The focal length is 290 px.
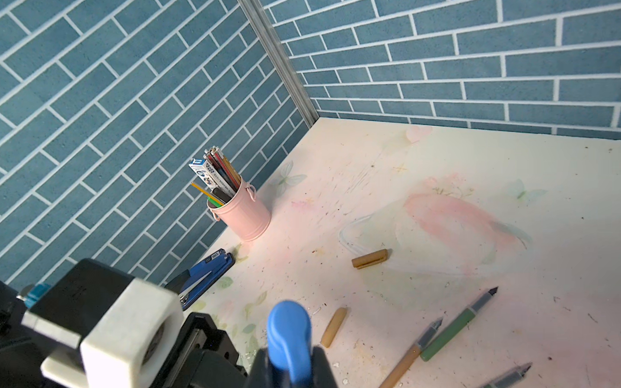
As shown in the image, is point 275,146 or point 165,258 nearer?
point 165,258

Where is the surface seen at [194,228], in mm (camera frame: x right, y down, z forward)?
(-296, 82, 716)

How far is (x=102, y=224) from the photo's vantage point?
57.4 centimetres

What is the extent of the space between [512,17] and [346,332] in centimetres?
45.9

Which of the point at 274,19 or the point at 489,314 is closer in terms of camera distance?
the point at 489,314

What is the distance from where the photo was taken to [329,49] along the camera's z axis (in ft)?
2.142

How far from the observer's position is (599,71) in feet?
1.326

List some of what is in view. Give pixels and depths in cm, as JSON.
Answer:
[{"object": "green pen", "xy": [458, 324], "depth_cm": 37.0}, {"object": "golden-brown pen", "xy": [404, 367], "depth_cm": 36.4}, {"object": "blue stapler", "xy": [204, 277], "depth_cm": 59.8}]

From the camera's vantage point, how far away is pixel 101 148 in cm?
54.6

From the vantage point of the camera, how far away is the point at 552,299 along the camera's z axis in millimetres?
355

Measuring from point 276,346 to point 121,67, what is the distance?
0.649 meters

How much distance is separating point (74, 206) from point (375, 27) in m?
0.659

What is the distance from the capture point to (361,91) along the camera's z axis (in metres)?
0.691

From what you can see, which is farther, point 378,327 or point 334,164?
point 334,164

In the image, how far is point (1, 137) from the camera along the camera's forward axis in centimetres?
44.5

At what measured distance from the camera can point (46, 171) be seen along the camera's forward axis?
495 mm

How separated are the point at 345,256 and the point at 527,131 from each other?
1.173 ft

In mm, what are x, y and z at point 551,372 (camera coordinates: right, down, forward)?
(240, 168, 318)
